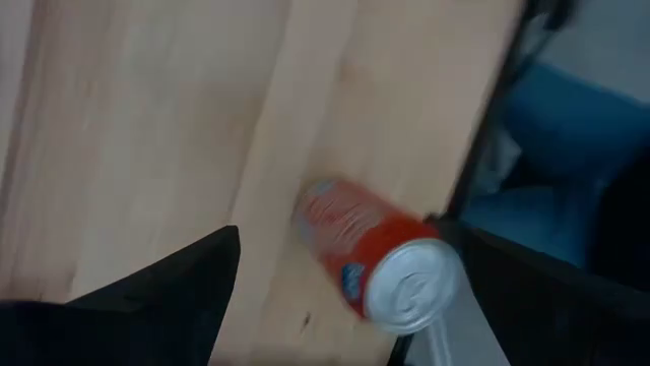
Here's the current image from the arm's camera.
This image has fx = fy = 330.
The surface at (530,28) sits 299 millimeters from the camera.
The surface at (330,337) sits 321 millimeters from the camera.
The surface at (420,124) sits 301 millimeters from the camera.
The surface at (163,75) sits 218 millimeters from the camera.
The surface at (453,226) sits 337 millimeters from the camera.
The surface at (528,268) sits 77 millimeters from the camera.
